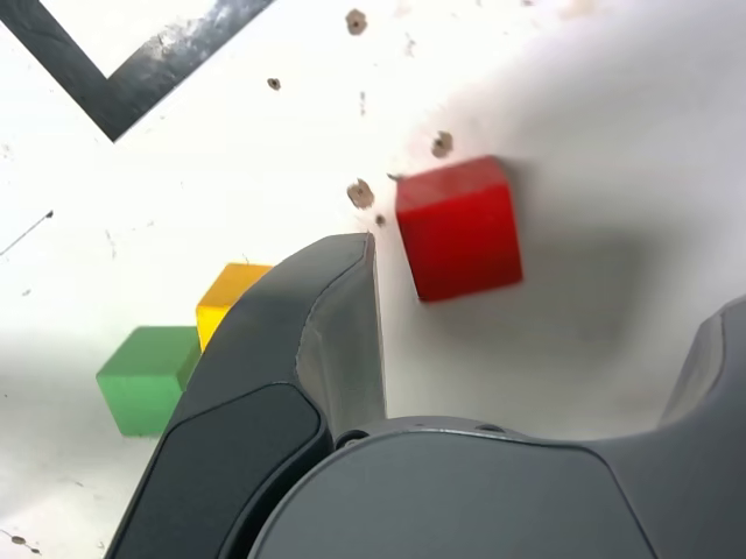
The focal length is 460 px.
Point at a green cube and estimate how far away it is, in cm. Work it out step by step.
Pixel: (143, 379)
Opposite edges: (118, 426), (168, 326)
Size in pixels = sqrt((168 - 118)**2 + (426 - 326)**2) = 112 px
Physical size ~ 5.3 cm
Depth = focal length * physical size / size in pixels = 460 * 5.3 / 112 = 21.8 cm
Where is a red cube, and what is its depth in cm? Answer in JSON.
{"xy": [455, 210], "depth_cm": 15.4}
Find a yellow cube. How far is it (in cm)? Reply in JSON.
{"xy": [237, 278], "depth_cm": 20.4}
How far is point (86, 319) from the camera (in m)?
0.24
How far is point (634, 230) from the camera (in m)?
0.20
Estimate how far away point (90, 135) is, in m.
0.19
